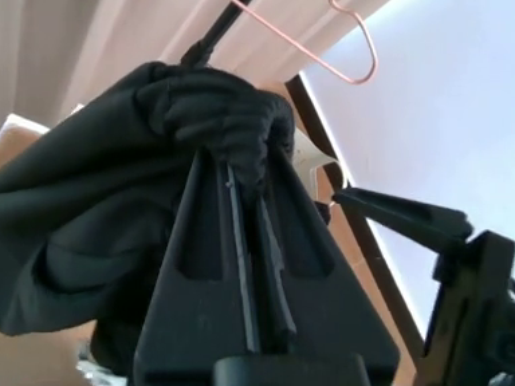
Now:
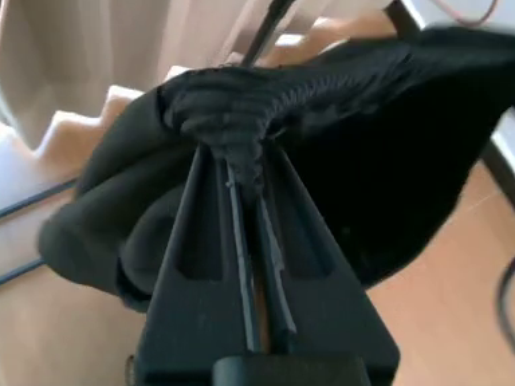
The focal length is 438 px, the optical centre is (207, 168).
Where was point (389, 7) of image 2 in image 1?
[290, 82]
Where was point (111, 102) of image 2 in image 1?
[7, 130]
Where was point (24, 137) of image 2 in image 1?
out of view
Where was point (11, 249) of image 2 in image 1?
out of view
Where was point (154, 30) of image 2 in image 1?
[64, 67]
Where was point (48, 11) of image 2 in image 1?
out of view
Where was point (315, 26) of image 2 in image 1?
hidden
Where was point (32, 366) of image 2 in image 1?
out of view
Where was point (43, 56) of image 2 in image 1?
out of view
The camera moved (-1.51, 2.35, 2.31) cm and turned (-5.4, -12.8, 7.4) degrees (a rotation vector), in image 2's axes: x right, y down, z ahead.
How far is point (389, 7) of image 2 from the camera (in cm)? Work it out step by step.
Match in image 1: (290, 82)
Lens distortion: small
With the camera's turn undone = (290, 82) rotated by (5.4, 12.8, -7.4) degrees = (385, 13)
Disparity in y = 13 - 7 = 6 px, too small to triangulate
Depth ≈ 168.0 cm
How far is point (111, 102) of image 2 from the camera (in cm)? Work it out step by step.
Match in image 1: (7, 130)
Lens distortion: small
With the camera's turn undone = (7, 130) rotated by (5.4, 12.8, -7.4) degrees = (109, 111)
Disparity in y = 111 - 102 = 9 px, too small to triangulate
Depth ≈ 131.6 cm
